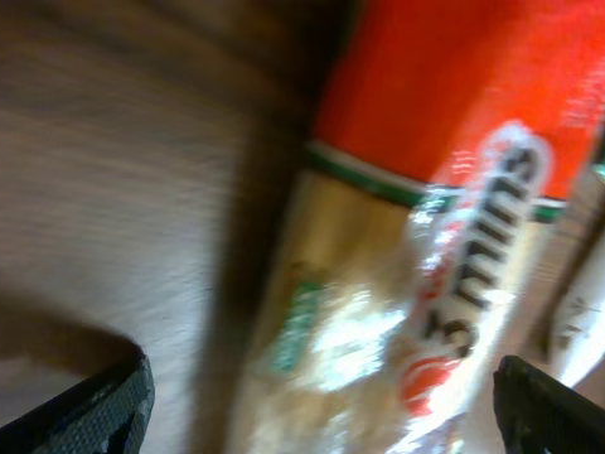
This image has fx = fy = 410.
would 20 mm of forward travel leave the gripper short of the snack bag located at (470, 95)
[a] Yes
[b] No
b
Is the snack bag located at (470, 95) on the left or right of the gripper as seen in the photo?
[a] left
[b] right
b
